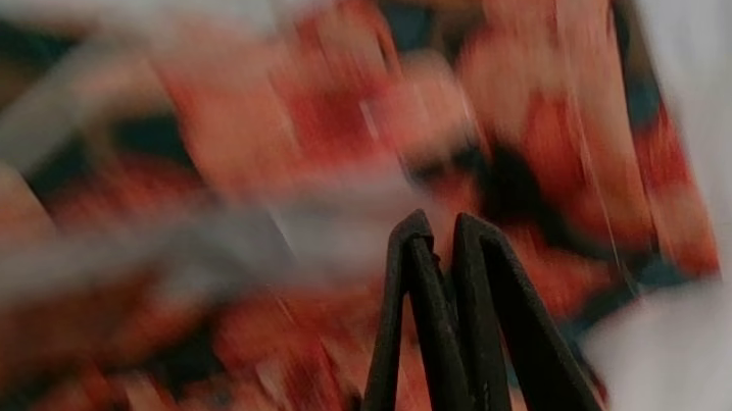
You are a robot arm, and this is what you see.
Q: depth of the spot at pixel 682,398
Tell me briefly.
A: The camera sees the spot at pixel 682,398 at a depth of 21.8 cm.
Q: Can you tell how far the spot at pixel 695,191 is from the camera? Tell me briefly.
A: In camera coordinates, the spot at pixel 695,191 has a depth of 20.6 cm.
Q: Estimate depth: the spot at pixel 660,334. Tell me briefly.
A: Measured from the camera, the spot at pixel 660,334 is 21.9 cm away.
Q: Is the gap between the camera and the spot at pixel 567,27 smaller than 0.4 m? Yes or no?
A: yes
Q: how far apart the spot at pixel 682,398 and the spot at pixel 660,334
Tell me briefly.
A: The spot at pixel 682,398 and the spot at pixel 660,334 are 2.4 cm apart.
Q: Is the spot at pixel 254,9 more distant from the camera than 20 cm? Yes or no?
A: yes
